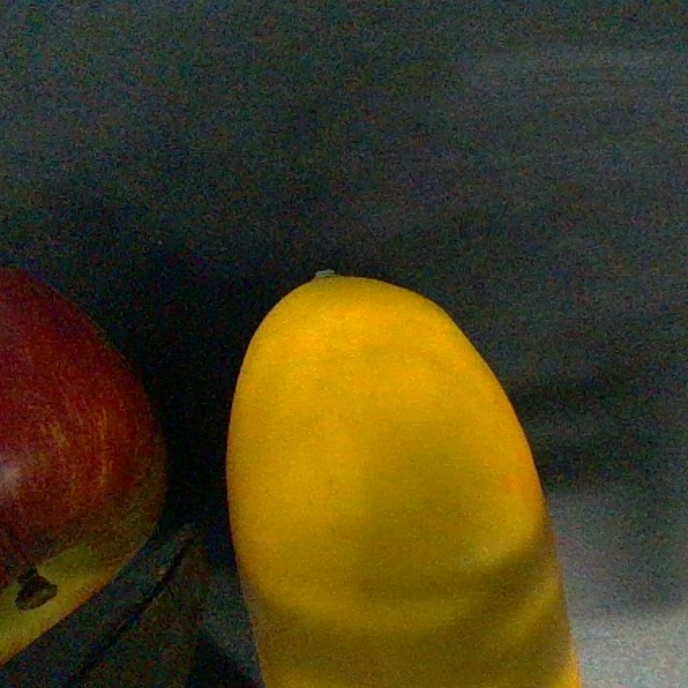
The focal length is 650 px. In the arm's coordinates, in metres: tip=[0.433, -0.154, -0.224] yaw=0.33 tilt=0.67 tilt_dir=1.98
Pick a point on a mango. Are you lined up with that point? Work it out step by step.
Mango: pixel (374, 471)
Spot straight below the gripper: (455, 541)
Gap right in the image ~ -0.011 m
Gap up in the image ~ 0.010 m
Image right, in the arm's axes = (cos(yaw), sin(yaw)) = (cos(0.33), sin(0.33)) = (0.946, 0.324)
Image up, in the arm's axes = (-sin(yaw), cos(yaw)) = (-0.324, 0.946)
Move = gap right * image right + gap up * image up = -0.011 * (0.946, 0.324) + 0.010 * (-0.324, 0.946) = (-0.014, 0.006) m
Target = tip + move = (0.433, -0.154) + (-0.014, 0.006) = (0.419, -0.148) m
Length of the move = sqrt((-0.014)**2 + 0.006**2) = 0.015 m
Lined up (within 0.02 m)? 0.015 < 0.02, so yes
